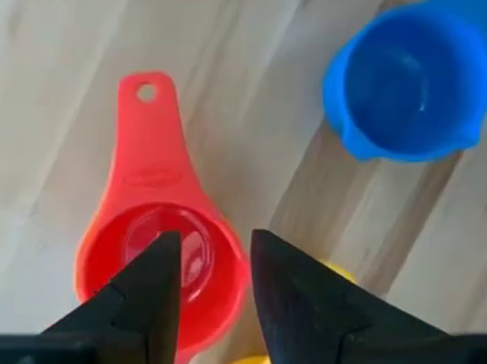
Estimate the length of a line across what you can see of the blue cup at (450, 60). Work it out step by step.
Physical size: about 6.4 cm
Endpoints: (418, 4), (483, 116)
Apparent size = sqrt((483 - 418)^2 + (116 - 4)^2) = 129 px
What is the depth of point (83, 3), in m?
0.245
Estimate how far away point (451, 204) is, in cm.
25.7
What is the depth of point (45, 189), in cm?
25.5
